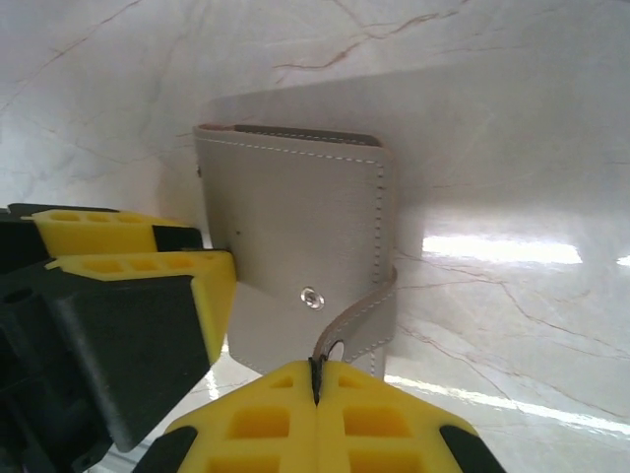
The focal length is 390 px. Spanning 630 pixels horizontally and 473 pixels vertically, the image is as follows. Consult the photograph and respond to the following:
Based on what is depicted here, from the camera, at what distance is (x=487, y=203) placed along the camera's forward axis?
119 mm

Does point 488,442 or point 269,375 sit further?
point 488,442

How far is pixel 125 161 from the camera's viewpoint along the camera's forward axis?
175 mm

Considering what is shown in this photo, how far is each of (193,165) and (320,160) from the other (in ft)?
0.220

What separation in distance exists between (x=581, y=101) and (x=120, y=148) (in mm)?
172

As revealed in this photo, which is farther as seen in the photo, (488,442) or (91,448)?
(488,442)

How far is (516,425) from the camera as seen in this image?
0.150 meters

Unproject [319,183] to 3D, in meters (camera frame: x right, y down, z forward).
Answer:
(0.003, -0.017, 0.120)

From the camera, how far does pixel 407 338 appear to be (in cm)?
15.3

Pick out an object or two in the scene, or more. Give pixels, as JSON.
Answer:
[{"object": "snap strap", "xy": [359, 315]}]

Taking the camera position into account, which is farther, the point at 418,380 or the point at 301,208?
the point at 418,380

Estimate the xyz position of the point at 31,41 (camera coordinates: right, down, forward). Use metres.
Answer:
(-0.122, -0.086, 0.167)

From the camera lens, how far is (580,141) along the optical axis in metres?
0.102

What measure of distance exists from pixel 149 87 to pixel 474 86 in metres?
0.120

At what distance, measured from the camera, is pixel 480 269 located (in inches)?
5.06

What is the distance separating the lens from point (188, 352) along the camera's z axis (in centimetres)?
12.3

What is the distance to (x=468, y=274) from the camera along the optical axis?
0.131m

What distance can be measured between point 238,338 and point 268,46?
0.119 meters
